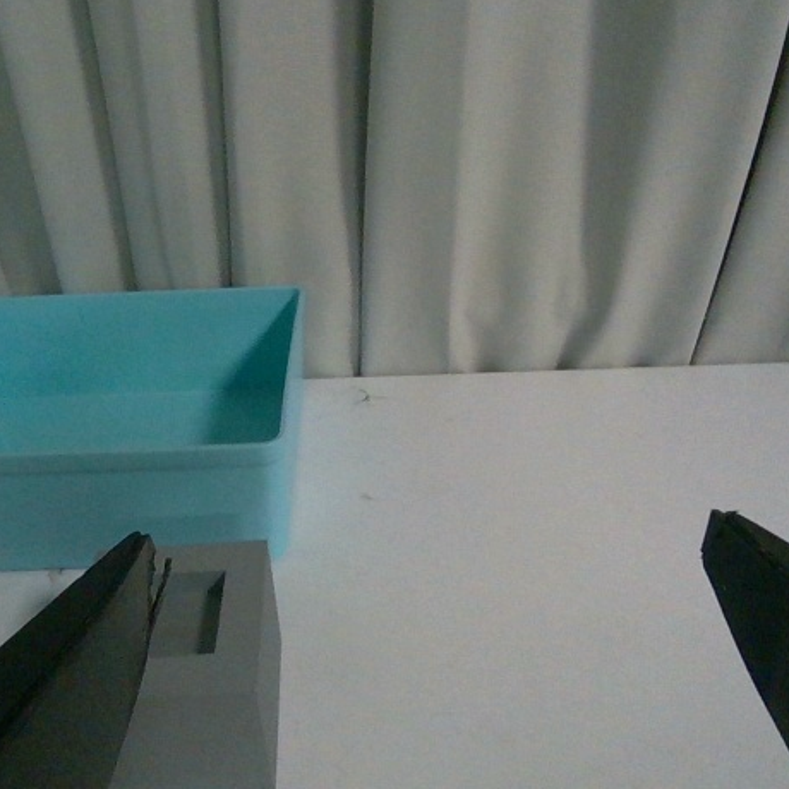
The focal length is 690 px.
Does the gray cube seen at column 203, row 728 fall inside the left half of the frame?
Yes.
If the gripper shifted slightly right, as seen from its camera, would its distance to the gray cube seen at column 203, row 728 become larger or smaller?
Larger.
